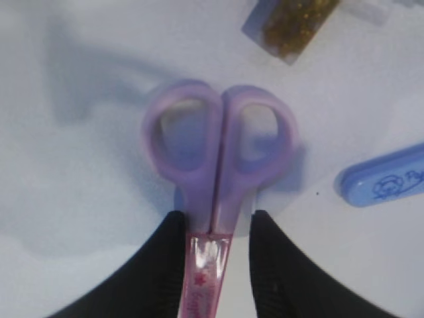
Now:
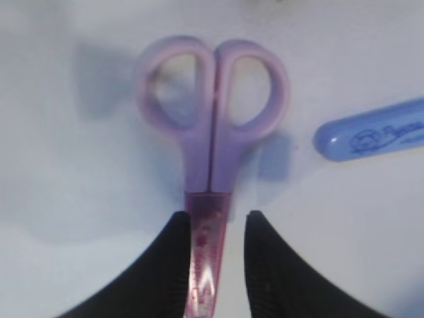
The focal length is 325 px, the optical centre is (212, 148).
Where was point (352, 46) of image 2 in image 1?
[370, 95]
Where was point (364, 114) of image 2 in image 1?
[385, 158]
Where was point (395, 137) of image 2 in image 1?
[418, 181]
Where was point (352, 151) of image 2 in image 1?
[375, 197]
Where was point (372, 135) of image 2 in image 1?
[395, 180]
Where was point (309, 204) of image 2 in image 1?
[332, 244]
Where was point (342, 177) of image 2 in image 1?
[365, 217]
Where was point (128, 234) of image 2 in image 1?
hidden
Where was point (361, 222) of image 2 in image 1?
[386, 257]
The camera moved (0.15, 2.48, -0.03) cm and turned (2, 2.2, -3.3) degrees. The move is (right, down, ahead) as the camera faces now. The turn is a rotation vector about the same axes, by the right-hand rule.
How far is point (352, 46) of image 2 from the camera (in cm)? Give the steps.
In image 1: (370, 95)
Lens distortion: small
With the camera's turn undone = (370, 95) rotated by (-2, -2.2, 3.3) degrees = (357, 116)
Shift in y = 116 − 46 = 70 px
Pixels from centre = 116 − 148 = -32 px
Depth = (focal length × move down − pixels from centre × move ahead) ÷ shift = (325 × 2.48 − (-32) × (-0.03)) ÷ 70 = (806 − 0.96) ÷ 70 = 805.04 ÷ 70 = 11.5 cm
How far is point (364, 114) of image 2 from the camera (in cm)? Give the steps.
In image 1: (385, 158)
Lens distortion: small
With the camera's turn undone = (385, 158) rotated by (-2, -2.2, 3.3) degrees = (368, 178)
Shift in y = 178 − 114 = 64 px
Pixels from centre = 178 − 148 = 30 px
Depth = (focal length × move down − pixels from centre × move ahead) ÷ shift = (325 × 2.48 − 30 × (-0.03)) ÷ 64 = (806 − (-0.9)) ÷ 64 = 806.9 ÷ 64 = 12.6 cm
